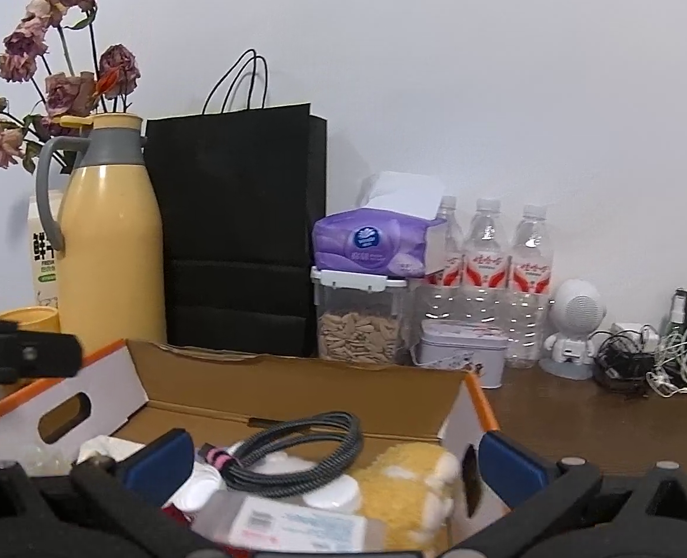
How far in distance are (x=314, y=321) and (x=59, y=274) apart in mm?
327

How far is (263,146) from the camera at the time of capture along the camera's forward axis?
0.522 m

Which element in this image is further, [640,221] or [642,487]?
[640,221]

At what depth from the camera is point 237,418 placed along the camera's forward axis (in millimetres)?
384

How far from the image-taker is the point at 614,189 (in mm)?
556

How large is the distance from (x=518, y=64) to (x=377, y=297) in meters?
0.409

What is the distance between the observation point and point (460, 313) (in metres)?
0.575

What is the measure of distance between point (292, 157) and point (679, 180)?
0.590 metres

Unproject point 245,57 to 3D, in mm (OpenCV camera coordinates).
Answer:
(-151, -353, 616)

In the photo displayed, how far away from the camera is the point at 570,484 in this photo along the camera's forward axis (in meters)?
0.073

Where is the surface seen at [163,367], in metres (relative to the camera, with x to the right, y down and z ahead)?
(-0.173, 0.082, 0.390)

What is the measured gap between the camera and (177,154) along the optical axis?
21.83 inches

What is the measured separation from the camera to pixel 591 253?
1.891ft

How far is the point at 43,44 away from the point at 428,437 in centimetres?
67.6

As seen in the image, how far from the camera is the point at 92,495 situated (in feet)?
0.215

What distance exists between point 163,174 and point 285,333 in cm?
28.0

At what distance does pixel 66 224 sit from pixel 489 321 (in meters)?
0.539

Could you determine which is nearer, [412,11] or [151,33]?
[412,11]

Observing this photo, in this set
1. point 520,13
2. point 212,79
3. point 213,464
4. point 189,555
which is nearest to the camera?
point 189,555

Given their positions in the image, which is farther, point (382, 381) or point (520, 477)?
point (382, 381)

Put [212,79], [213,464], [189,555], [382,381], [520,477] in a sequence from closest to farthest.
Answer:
[189,555] < [520,477] < [213,464] < [382,381] < [212,79]

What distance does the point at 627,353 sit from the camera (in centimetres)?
51.3

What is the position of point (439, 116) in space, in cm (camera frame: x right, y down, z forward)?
(13.5, -23.5, 58.6)
